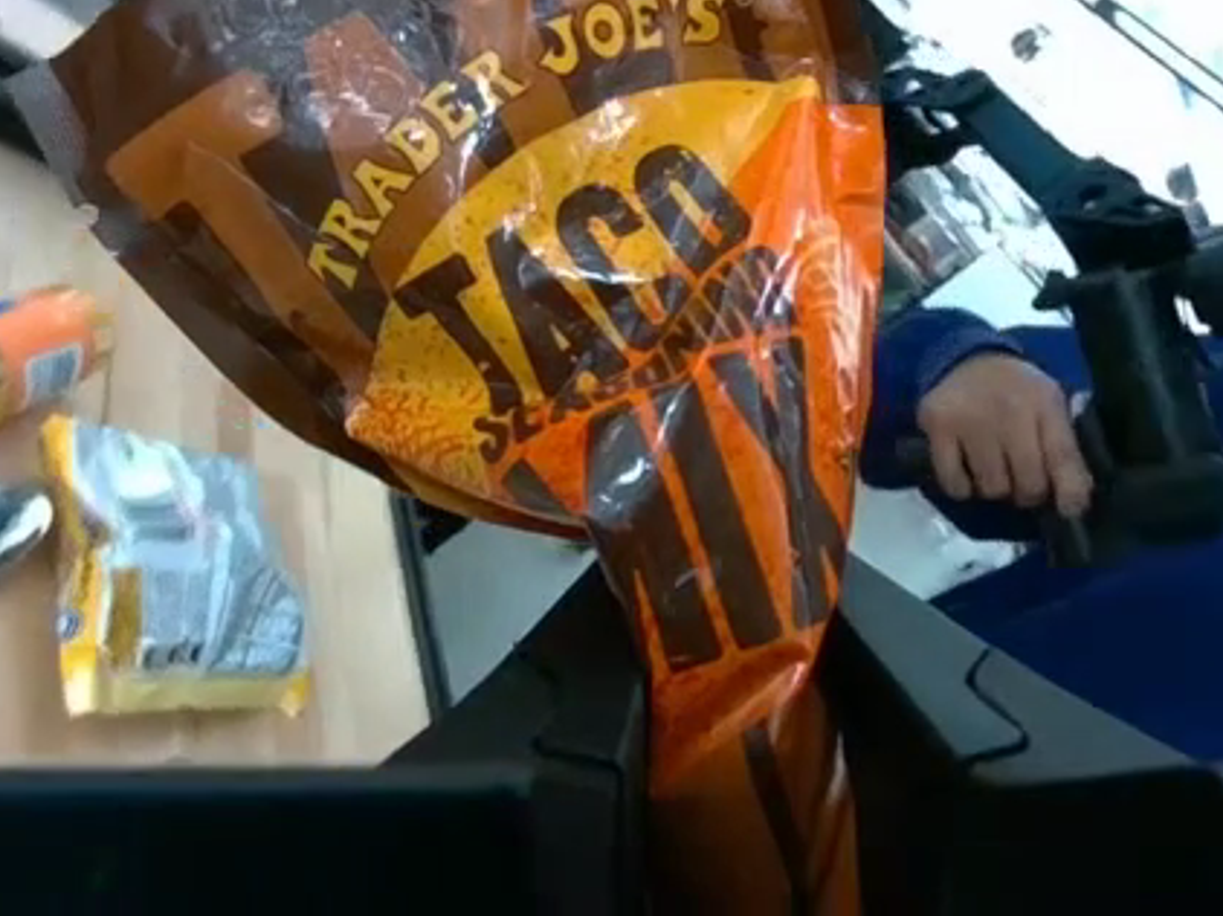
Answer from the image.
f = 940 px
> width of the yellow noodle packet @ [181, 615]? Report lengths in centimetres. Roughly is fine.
approx. 9 centimetres
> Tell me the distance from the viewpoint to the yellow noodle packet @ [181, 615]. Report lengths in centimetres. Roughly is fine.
approx. 37 centimetres
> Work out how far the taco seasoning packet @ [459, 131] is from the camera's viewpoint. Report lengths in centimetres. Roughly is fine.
approx. 8 centimetres
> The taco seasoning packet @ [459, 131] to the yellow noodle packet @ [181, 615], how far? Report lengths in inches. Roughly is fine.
approx. 14 inches
